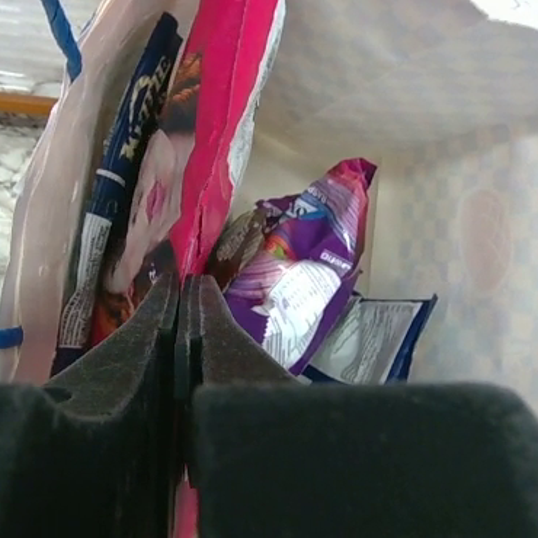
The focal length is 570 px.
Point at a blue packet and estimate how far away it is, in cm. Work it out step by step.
Pixel: (144, 96)
Edges: (91, 187), (131, 199)
Apparent size = sqrt((131 - 91)^2 + (199 - 187)^2) = 42 px
Real size: about 1.4 cm
Depth = focal length * real size / apparent size = 570 * 1.4 / 42 = 19.0 cm
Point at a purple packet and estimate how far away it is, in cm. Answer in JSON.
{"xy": [287, 298], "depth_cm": 28.0}
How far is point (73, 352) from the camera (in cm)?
18.6
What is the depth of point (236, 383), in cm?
7.9
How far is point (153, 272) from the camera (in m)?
0.163
